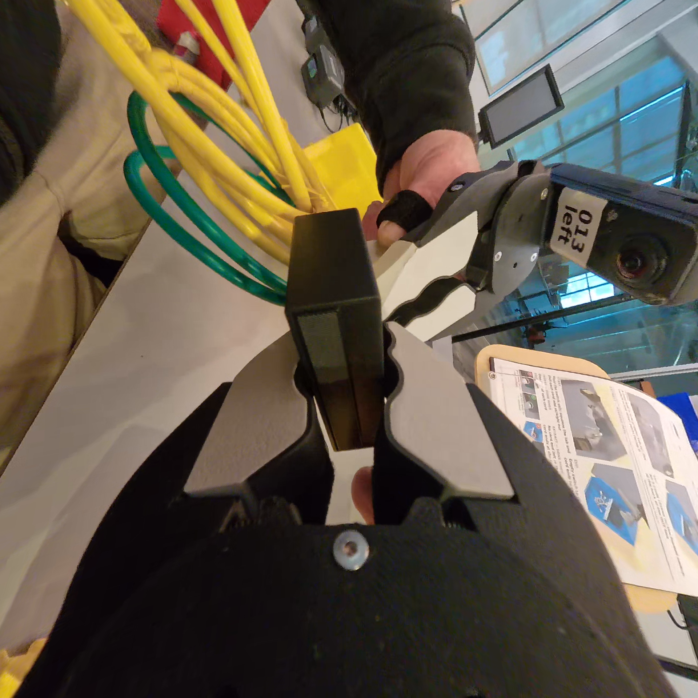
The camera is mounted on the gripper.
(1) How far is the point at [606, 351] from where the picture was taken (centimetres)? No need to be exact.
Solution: About 444 centimetres.
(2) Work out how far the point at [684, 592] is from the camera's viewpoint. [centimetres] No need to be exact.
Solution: 35 centimetres, roughly.
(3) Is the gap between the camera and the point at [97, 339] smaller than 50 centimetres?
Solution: yes
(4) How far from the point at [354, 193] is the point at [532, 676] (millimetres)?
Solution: Around 607 millimetres, point to point.
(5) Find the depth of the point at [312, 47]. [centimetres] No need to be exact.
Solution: The depth is 62 centimetres.
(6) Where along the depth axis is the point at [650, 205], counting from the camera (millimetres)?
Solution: The point at [650, 205] sits about 130 millimetres away.
